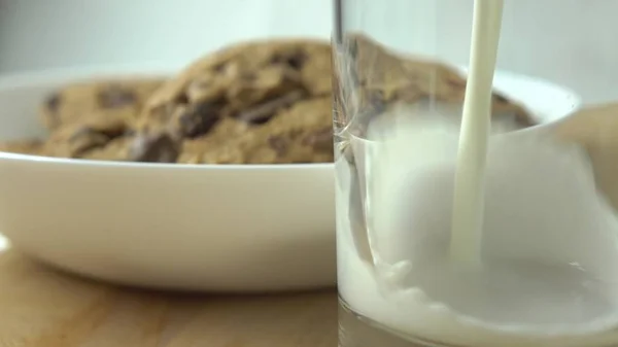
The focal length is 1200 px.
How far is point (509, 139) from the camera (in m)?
0.275
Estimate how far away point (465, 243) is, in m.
0.267
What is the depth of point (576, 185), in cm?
27.1
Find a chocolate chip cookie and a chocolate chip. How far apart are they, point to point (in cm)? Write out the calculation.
Chocolate chip cookie: pixel (241, 103), depth ≈ 37.2 cm
Chocolate chip: pixel (270, 108), depth ≈ 36.7 cm
Gap across the image ≈ 0.9 cm
Depth gap = 37.2 - 36.7 = 0.5 cm
Straight-line distance = √(gap across the image² + depth gap²) = √(0.9² + 0.5²) = 1.0 cm
